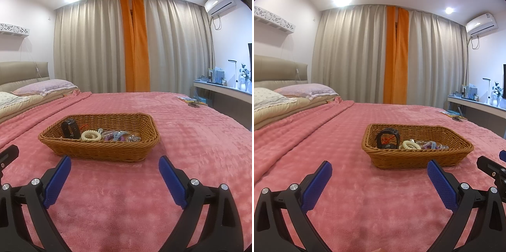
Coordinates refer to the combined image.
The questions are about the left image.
1. What is the Euclidean distance between the black watch at (71, 129) and the basket at (101, 149)? Answer in m.
roughly 0.128 m
2. Depth order question: does the black watch at (71, 129) come after the basket at (101, 149) going away from the camera? (Y/N)
Y
3. What's the camera's distance to the spot at pixel (72, 201)? Answer in m.
roughly 0.152 m
4. How much farther from the viewer is the spot at pixel (95, 98) than the spot at pixel (127, 163)? Answer in m.
roughly 0.853 m
5. What's the depth of the spot at pixel (156, 104) in this frame? Answer in m.
roughly 0.781 m
